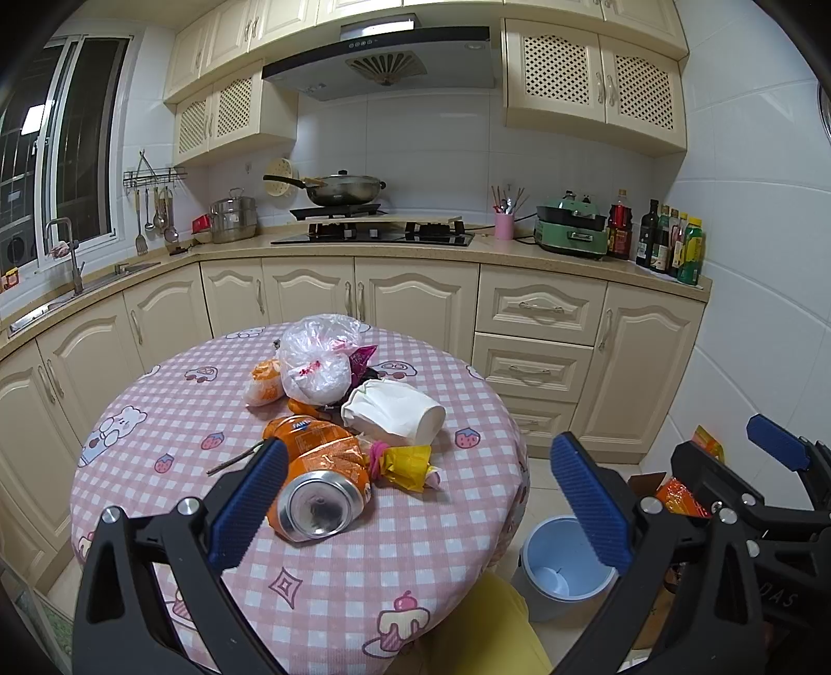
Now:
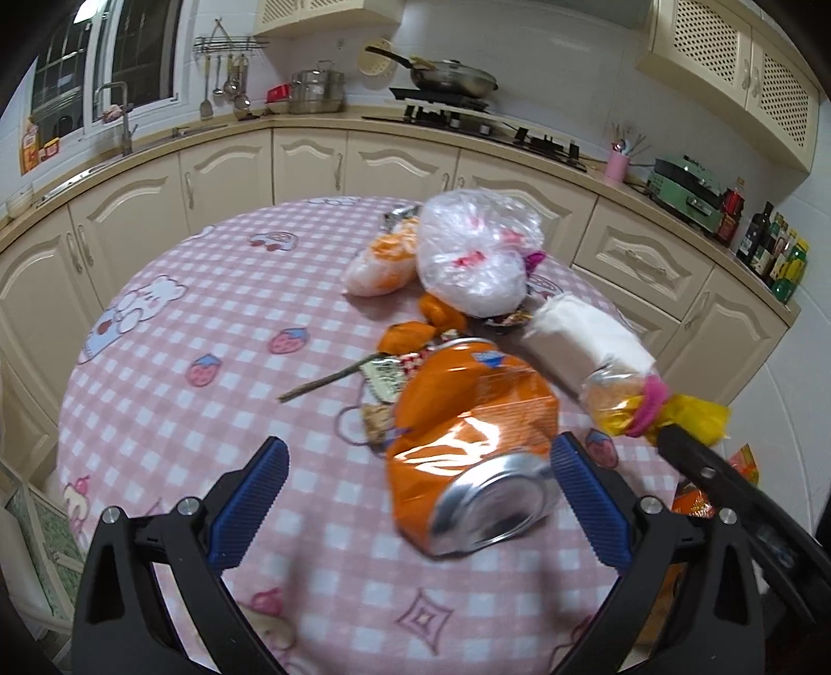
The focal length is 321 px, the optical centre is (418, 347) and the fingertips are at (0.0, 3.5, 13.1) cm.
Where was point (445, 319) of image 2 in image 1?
[301, 411]
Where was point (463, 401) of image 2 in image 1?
[293, 452]
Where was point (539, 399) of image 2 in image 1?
[339, 441]
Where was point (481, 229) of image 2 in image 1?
[318, 344]
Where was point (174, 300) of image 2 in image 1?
[140, 423]
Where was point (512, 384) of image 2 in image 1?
[321, 436]
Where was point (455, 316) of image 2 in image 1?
[307, 408]
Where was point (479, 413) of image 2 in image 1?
[303, 457]
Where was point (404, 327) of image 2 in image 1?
[275, 421]
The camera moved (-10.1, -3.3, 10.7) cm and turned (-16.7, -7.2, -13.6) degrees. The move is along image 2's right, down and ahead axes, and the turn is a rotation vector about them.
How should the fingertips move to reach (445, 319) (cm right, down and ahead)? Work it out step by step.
Match in image 1: (301, 411)
Lens distortion: too large to triangulate
Depth by eye: about 22.2 cm
Right of the camera = (x - centre x) * depth / focal length = (445 - 418) * 22.2 / 321 = 1.9 cm
Down from the camera = (y - centre y) * depth / focal length = (319 - 347) * 22.2 / 321 = -1.9 cm
Offset = (right, down, depth) - fingertips = (1.9, -1.9, 22.2) - (0.0, 3.5, 13.1) = (1.9, -5.4, 9.1) cm
If I closed now, would that point be between the fingertips? no
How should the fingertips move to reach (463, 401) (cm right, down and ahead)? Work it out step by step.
Match in image 1: (293, 452)
Lens distortion: too large to triangulate
Depth by eye: about 15.2 cm
Right of the camera = (x - centre x) * depth / focal length = (463 - 418) * 15.2 / 321 = 2.1 cm
Down from the camera = (y - centre y) * depth / focal length = (401 - 347) * 15.2 / 321 = 2.6 cm
Offset = (right, down, depth) - fingertips = (2.1, 2.6, 15.2) - (0.0, 3.5, 13.1) = (2.1, -0.9, 2.1) cm
If I closed now, would that point be between the fingertips? no
